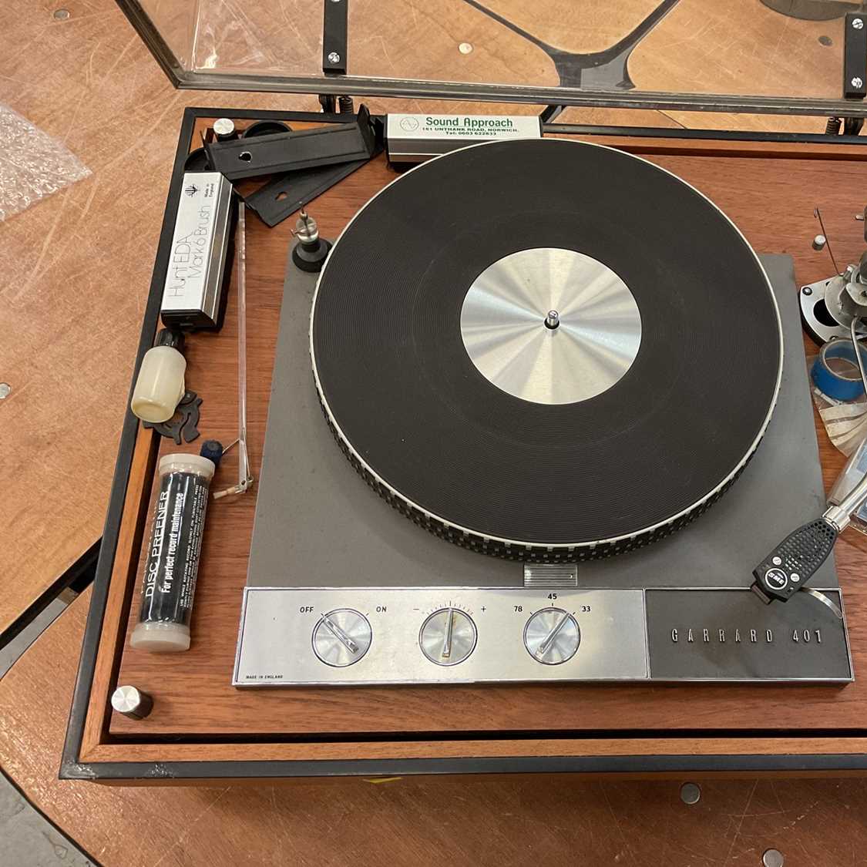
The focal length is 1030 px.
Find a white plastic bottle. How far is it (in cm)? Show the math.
Location: (159, 379)
Edge pixels: (149, 421), (171, 331)
Size in the image = √((171 − 149)² + (421 − 331)²) = 93 px
Physical size ≈ 6.0 cm
Distance from the camera = focal length × physical size / size in the image = 1030 × 6.0 / 93 = 66.5 cm
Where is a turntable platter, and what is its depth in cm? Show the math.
Location: (546, 347)
Edge pixels: (314, 316), (778, 381)
Size in the image = √((778 − 314)² + (381 − 316)²) = 469 px
Physical size ≈ 30.3 cm
Distance from the camera = focal length × physical size / size in the image = 1030 × 30.3 / 469 = 66.5 cm
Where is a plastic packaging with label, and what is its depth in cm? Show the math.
Location: (173, 554)
Edge pixels: (159, 651), (189, 455)
Size in the image = √((189 − 159)² + (651 − 455)²) = 198 px
Physical size ≈ 12.0 cm
Distance from the camera = focal length × physical size / size in the image = 1030 × 12.0 / 198 = 62.4 cm
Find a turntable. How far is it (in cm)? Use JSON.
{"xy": [587, 482], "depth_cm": 62.1}
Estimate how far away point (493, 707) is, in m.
0.623
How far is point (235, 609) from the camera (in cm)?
63.4
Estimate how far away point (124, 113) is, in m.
0.887
